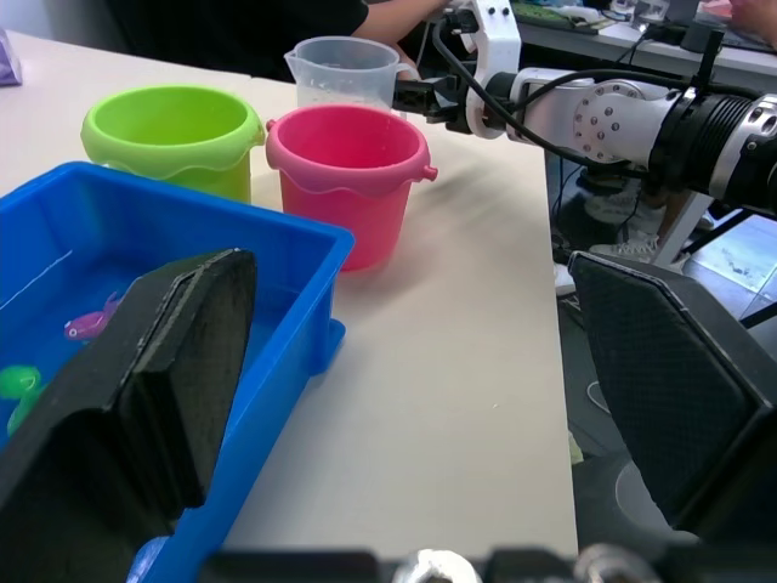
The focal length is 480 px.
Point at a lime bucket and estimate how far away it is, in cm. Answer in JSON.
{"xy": [123, 128], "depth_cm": 35.4}
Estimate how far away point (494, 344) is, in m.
0.325
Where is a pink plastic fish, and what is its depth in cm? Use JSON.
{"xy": [88, 327], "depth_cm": 27.2}
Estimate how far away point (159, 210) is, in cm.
29.7
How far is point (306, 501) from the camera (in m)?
0.231
